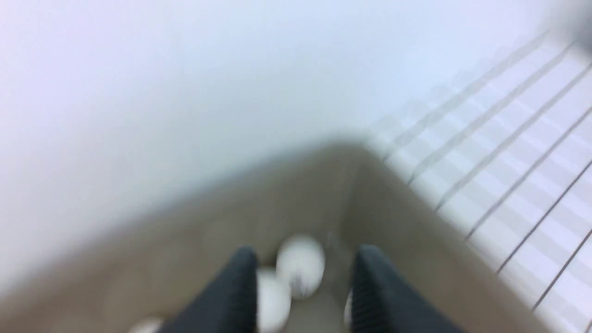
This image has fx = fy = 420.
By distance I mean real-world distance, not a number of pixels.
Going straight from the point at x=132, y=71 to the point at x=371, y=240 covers twenty-one centimetres.
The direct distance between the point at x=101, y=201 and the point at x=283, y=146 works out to fifteen centimetres.
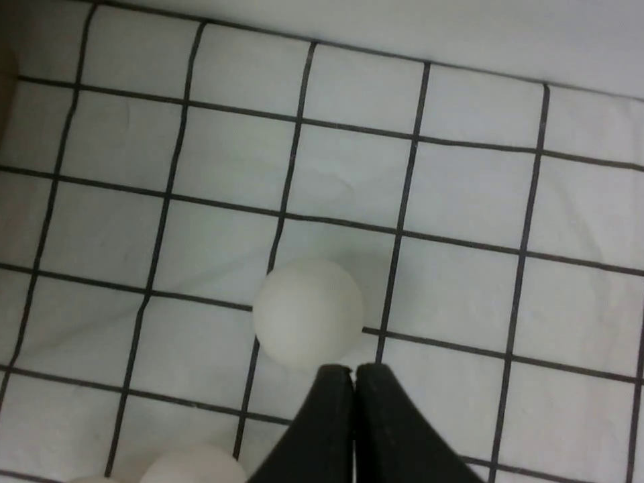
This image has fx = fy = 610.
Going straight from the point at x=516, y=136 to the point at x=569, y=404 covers ten centimetres.
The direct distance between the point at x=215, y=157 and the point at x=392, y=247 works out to eight centimetres.
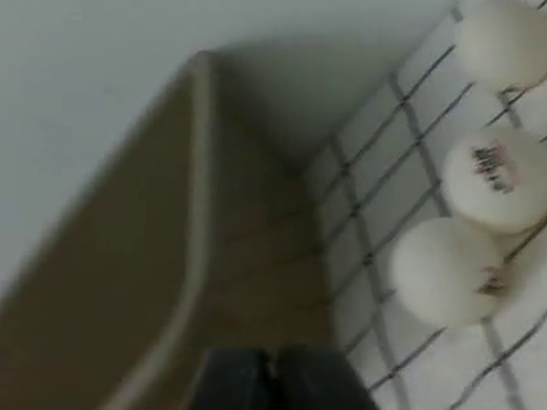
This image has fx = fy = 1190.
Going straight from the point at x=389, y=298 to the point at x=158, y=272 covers nineteen centimetres.
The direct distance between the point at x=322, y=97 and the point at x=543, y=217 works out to twenty-one centimetres.
